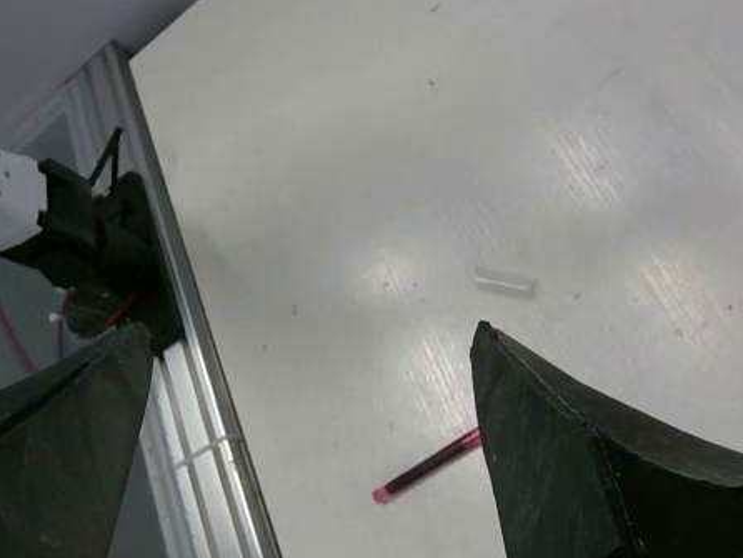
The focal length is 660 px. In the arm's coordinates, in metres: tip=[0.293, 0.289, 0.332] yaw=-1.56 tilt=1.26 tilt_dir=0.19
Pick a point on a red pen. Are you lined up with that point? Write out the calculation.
Red pen: pixel (435, 460)
Where the gripper would land if lowered straight down: (573, 439)
Gap right in the image ≈ -0.091 m
Gap up in the image ≈ -0.011 m
Image right, in the arm's axes = (cos(yaw), sin(yaw)) = (cos(-1.56), sin(-1.56)) = (0.011, -1.000)
Image up, in the arm's axes = (-sin(yaw), cos(yaw)) = (1.000, 0.011)
Move = gap right * image right + gap up * image up = -0.091 * (0.011, -1.000) + (-0.011) * (1.000, 0.011) = (-0.012, 0.091) m
Target = tip + move = (0.293, 0.289) + (-0.012, 0.091) = (0.281, 0.380) m
Distance to move = sqrt((-0.012)^2 + 0.091^2) = 0.092 m
Lined up (within 0.02 m)? 0.092 >= 0.02, so no
